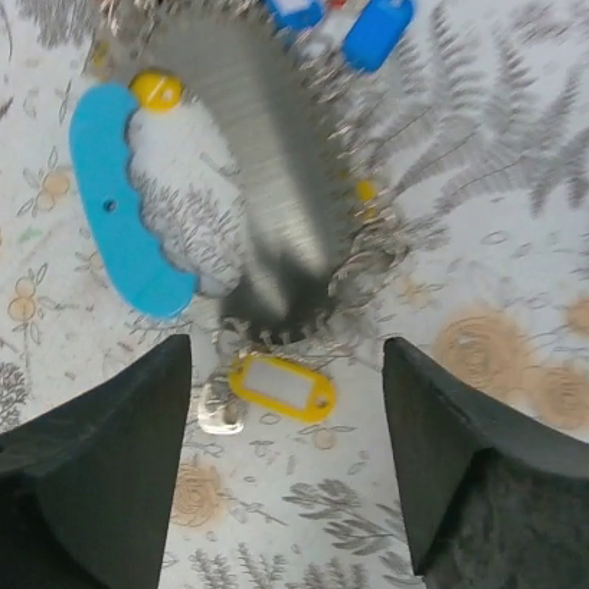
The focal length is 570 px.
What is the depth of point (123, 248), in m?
0.253
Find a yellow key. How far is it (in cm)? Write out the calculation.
Location: (288, 389)
Endpoints: (233, 368), (334, 406)
Apparent size = sqrt((334 - 233)^2 + (406 - 368)^2) = 108 px
True size ≈ 4.8 cm
Depth = focal length * true size / apparent size = 570 * 4.8 / 108 = 25.3 cm
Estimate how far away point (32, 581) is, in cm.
6.5
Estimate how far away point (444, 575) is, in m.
0.091
